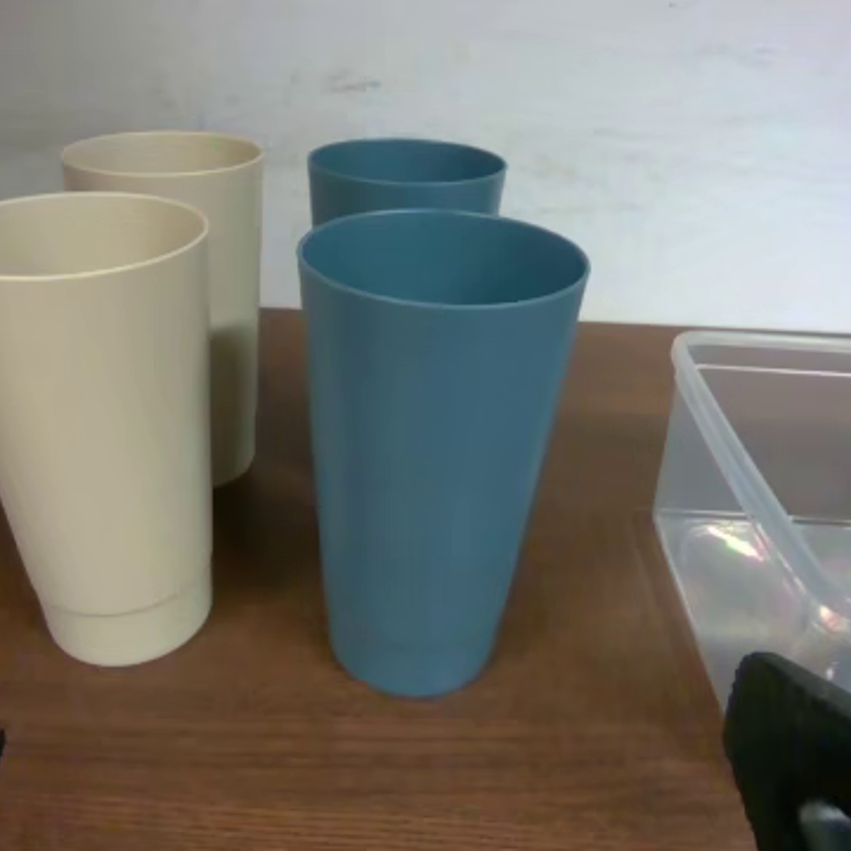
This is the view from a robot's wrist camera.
### Need the blue cup seen at (447,459)'s length.
The true length of the blue cup seen at (447,459), not its pixel size, is 17.7 cm.

